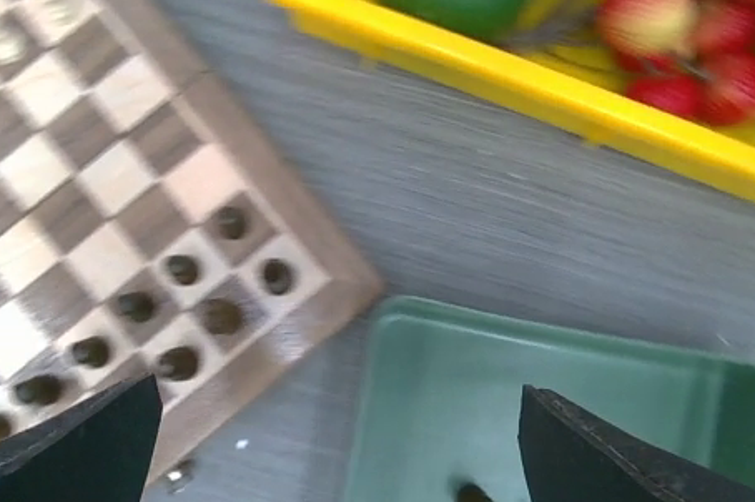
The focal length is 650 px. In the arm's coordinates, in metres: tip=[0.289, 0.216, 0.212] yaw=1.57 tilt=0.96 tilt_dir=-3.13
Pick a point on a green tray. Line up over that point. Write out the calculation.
Green tray: pixel (449, 368)
Going straight down, the gripper lands at: (347, 392)
Gap right in the image: about 0.054 m
Gap up in the image: about 0.012 m
Image right, in the arm's axes = (cos(yaw), sin(yaw)) = (cos(1.57), sin(1.57)) = (0.001, 1.000)
Image up, in the arm's axes = (-sin(yaw), cos(yaw)) = (-1.000, 0.001)
Move = gap right * image right + gap up * image up = 0.054 * (0.001, 1.000) + 0.012 * (-1.000, 0.001) = (-0.012, 0.054) m
Goal = tip + move = (0.289, 0.216) + (-0.012, 0.054) = (0.277, 0.270) m
Length of the move = sqrt((-0.012)^2 + 0.054^2) = 0.055 m
Already lined up (within 0.02 m)? 0.055 >= 0.02, so no
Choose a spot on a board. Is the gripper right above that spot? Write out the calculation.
Board: pixel (29, 143)
Going straight down, the gripper lands at: (347, 392)
Gap right in the image: about -0.158 m
Gap up in the image: about 0.123 m
Image right, in the arm's axes = (cos(yaw), sin(yaw)) = (cos(1.57), sin(1.57)) = (0.001, 1.000)
Image up, in the arm's axes = (-sin(yaw), cos(yaw)) = (-1.000, 0.001)
Move = gap right * image right + gap up * image up = -0.158 * (0.001, 1.000) + 0.123 * (-1.000, 0.001) = (-0.123, -0.158) m
Goal = tip + move = (0.289, 0.216) + (-0.123, -0.158) = (0.166, 0.058) m
Length of the move = sqrt((-0.123)^2 + (-0.158)^2) = 0.200 m
Lined up (within 0.02 m)? 0.200 >= 0.02, so no
